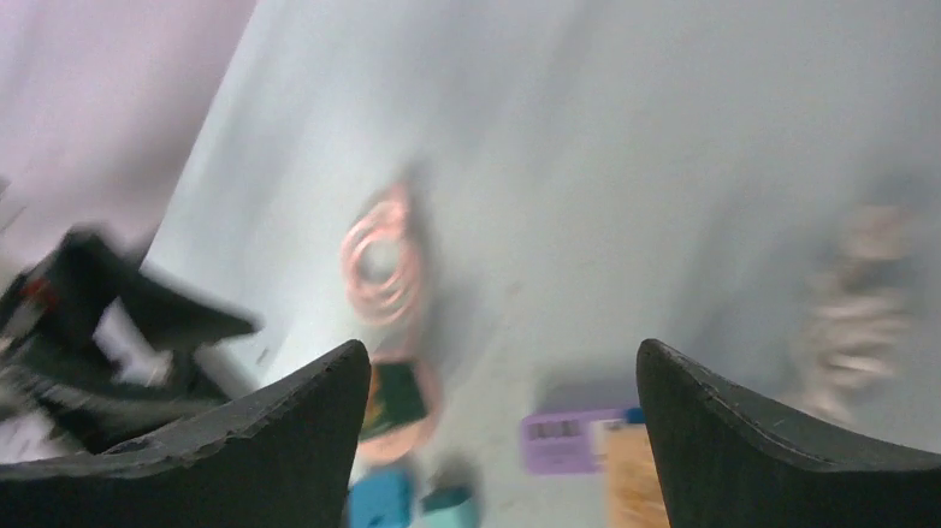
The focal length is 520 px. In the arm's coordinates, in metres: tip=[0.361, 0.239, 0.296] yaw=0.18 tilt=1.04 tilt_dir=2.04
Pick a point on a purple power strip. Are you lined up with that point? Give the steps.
Purple power strip: at (560, 435)
Where the gripper would land if lowered straight down: (668, 338)
Gap right in the picture ≈ -0.082 m
Gap up in the picture ≈ -0.078 m
Picture right, in the arm's axes = (cos(yaw), sin(yaw)) = (cos(0.18), sin(0.18)) = (0.984, 0.179)
Picture up, in the arm's axes = (-sin(yaw), cos(yaw)) = (-0.179, 0.984)
Move = gap right × picture right + gap up × picture up = -0.082 × (0.984, 0.179) + (-0.078) × (-0.179, 0.984) = (-0.067, -0.091) m
New position = tip + move = (0.361, 0.239) + (-0.067, -0.091) = (0.294, 0.148) m
Distance to move = √((-0.067)² + (-0.091)²) = 0.113 m
Lined up (within 0.02 m)? 0.113 ≥ 0.02, so no
